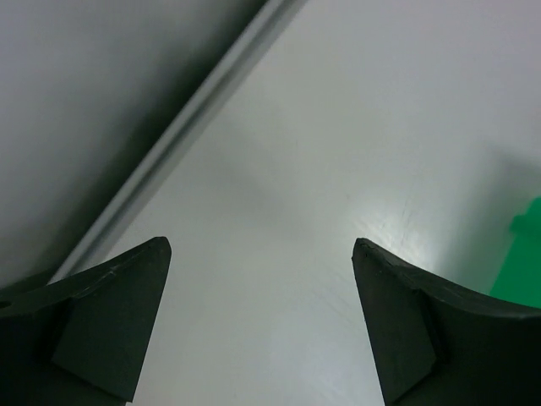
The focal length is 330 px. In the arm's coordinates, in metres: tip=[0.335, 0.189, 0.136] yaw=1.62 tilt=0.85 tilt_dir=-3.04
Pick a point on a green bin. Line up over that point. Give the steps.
Green bin: at (522, 258)
Where the gripper would land: (275, 220)
Offset right in the picture: about 0.190 m
Offset up in the picture: about -0.027 m
Picture right, in the arm's axes = (cos(yaw), sin(yaw)) = (cos(1.62), sin(1.62)) = (-0.049, 0.999)
Picture up, in the arm's axes = (-sin(yaw), cos(yaw)) = (-0.999, -0.049)
Move = offset right * picture right + offset up * picture up = 0.190 * (-0.049, 0.999) + (-0.027) * (-0.999, -0.049) = (0.018, 0.191) m
Goal = tip + move = (0.335, 0.189) + (0.018, 0.191) = (0.353, 0.380) m
Length of the move = sqrt(0.018^2 + 0.191^2) = 0.192 m
Lined up before the move (within 0.02 m)? 0.192 >= 0.02, so no
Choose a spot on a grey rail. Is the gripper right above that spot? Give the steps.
Grey rail: at (177, 127)
Where the gripper would land: (275, 220)
Offset right in the picture: about -0.089 m
Offset up in the picture: about 0.082 m
Picture right, in the arm's axes = (cos(yaw), sin(yaw)) = (cos(1.62), sin(1.62)) = (-0.049, 0.999)
Picture up, in the arm's axes = (-sin(yaw), cos(yaw)) = (-0.999, -0.049)
Move = offset right * picture right + offset up * picture up = -0.089 * (-0.049, 0.999) + 0.082 * (-0.999, -0.049) = (-0.078, -0.093) m
Goal = tip + move = (0.335, 0.189) + (-0.078, -0.093) = (0.257, 0.096) m
Length of the move = sqrt((-0.078)^2 + (-0.093)^2) = 0.121 m
Lined up (within 0.02 m)? 0.121 >= 0.02, so no
